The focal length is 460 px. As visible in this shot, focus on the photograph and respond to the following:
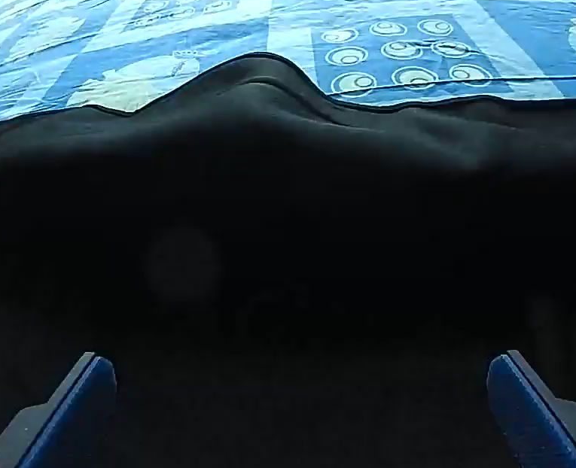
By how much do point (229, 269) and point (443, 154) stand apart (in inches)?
4.39

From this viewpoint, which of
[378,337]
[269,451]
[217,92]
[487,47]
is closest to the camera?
[269,451]

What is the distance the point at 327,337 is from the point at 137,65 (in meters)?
0.344

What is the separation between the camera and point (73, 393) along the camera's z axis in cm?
9.2

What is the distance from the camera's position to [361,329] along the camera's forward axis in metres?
0.187

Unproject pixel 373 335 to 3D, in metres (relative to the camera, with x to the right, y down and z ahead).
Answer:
(0.035, 0.042, 0.185)

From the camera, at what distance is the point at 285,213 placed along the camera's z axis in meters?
0.210

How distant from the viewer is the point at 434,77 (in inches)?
12.75

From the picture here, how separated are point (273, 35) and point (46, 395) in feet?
1.192

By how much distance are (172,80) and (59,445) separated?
0.344m

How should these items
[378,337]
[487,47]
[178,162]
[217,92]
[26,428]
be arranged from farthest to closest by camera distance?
[487,47] > [217,92] > [178,162] > [378,337] > [26,428]

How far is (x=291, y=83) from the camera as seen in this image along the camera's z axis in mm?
252

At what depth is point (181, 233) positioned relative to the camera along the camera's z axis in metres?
0.223

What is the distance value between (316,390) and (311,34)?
1.103 feet

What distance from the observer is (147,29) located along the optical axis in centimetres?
48.1

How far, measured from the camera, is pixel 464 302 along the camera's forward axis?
18.8cm

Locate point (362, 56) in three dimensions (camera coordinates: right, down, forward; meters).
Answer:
(0.061, -0.147, 0.359)

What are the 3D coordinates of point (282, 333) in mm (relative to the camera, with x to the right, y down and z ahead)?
(-2, 42, 191)

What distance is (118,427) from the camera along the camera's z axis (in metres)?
0.169

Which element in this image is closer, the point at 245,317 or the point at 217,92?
the point at 245,317

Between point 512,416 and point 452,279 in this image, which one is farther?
point 452,279

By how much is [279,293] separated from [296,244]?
2.5 cm

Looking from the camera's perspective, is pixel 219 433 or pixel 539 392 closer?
pixel 539 392
